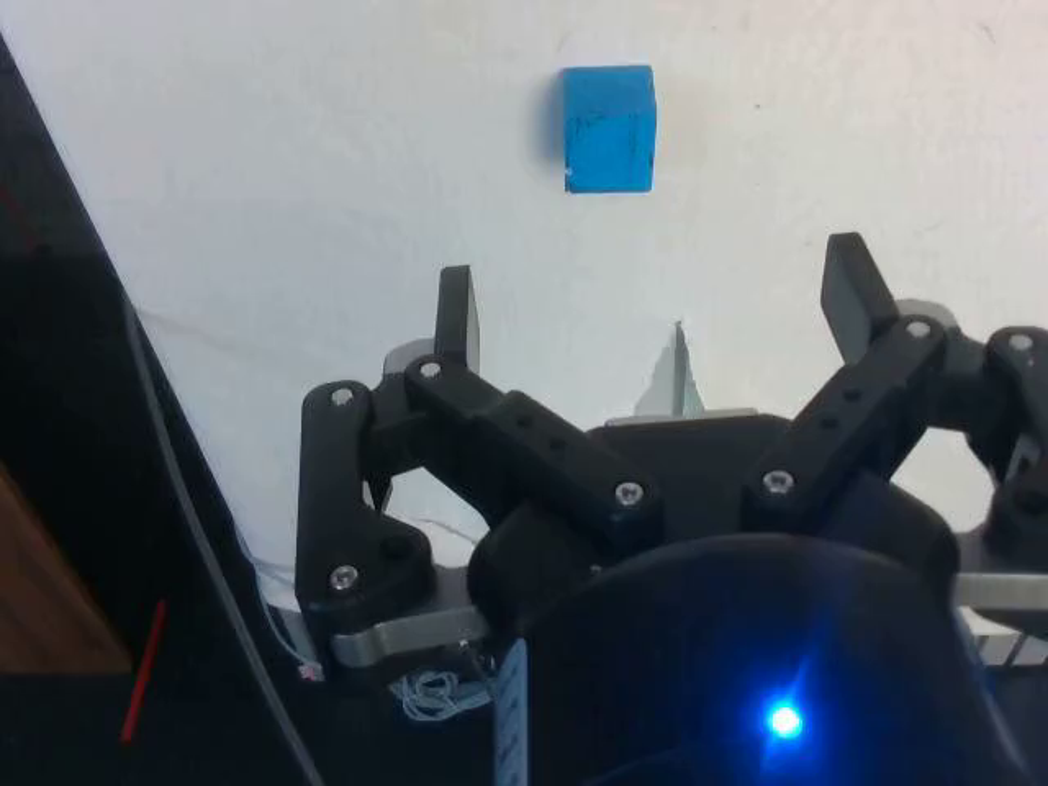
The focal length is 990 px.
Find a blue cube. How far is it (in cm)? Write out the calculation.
Location: (609, 99)
Opposite edges: (609, 67), (609, 190)
Span in pixels = 190 - 67 = 123 px
True span ≈ 6.6 cm
Distance from the camera = focal length * true span / span in pixels = 990 * 6.6 / 123 = 53.1 cm
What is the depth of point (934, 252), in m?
0.643
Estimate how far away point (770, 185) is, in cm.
60.7
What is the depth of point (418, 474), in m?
0.824
